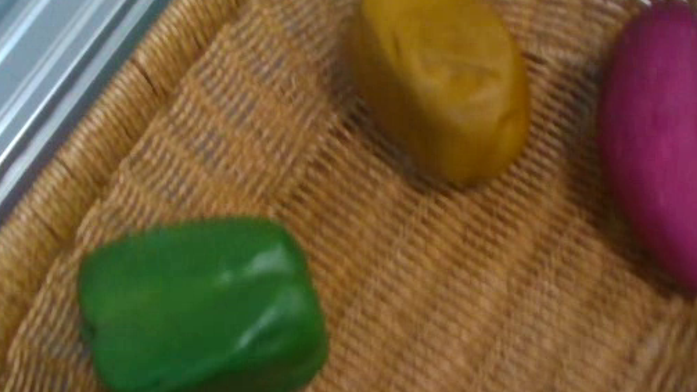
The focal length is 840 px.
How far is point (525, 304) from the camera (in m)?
0.338
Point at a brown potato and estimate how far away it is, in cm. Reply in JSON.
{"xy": [442, 74], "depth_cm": 31.3}
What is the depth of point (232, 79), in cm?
34.5
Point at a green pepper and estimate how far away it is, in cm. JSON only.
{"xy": [203, 322], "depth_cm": 28.4}
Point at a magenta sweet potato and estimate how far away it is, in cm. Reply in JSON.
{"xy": [667, 141], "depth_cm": 30.9}
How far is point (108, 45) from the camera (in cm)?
48.4
